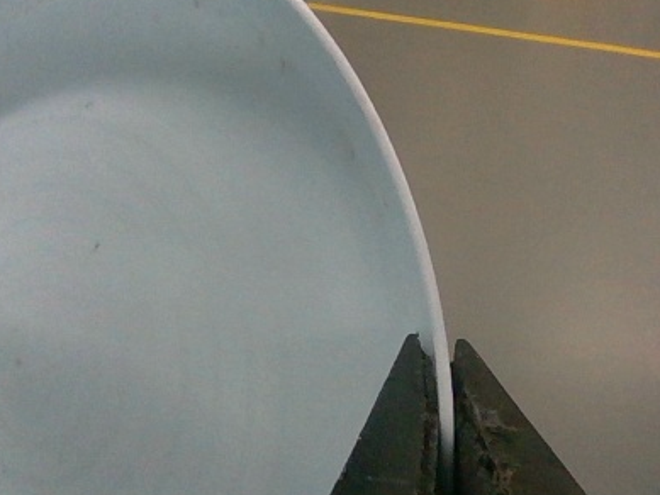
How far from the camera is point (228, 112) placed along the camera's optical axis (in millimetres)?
124

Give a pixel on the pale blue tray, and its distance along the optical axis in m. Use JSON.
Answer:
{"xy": [75, 277], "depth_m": 0.140}

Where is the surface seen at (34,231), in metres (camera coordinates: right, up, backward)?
(-0.061, 0.003, -0.145)

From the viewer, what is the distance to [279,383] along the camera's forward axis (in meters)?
0.119

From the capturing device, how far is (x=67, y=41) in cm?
14.1

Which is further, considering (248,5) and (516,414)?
(248,5)

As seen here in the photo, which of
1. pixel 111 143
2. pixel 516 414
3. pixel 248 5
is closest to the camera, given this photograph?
pixel 516 414

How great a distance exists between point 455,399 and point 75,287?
0.288ft

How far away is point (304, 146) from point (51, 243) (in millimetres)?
62

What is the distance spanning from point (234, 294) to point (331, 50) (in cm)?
5.0

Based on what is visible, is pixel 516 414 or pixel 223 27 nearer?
pixel 516 414

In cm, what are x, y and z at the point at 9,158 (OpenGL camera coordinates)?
(-6.9, 1.9, -14.9)

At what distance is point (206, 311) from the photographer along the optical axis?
127mm

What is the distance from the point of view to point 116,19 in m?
0.133

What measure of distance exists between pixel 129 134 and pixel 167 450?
61mm

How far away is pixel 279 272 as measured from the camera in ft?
0.392

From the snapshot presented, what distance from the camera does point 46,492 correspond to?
0.140 m

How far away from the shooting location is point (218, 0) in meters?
0.117
